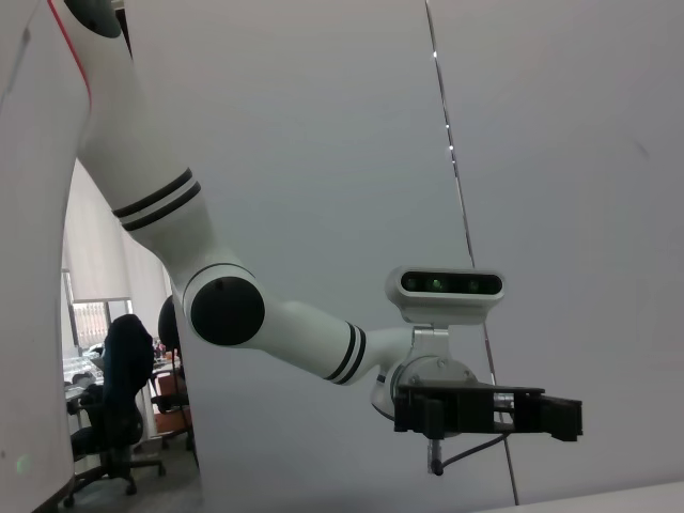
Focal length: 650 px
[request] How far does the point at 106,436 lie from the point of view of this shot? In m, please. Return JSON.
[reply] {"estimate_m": 4.064}
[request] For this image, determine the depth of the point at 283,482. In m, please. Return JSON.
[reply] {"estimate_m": 0.828}
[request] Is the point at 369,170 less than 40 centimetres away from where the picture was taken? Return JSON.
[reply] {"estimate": false}
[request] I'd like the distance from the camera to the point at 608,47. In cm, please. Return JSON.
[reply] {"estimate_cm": 85.3}
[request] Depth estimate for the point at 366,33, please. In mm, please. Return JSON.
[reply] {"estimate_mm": 853}
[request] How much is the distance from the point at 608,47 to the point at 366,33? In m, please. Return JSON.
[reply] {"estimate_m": 0.317}
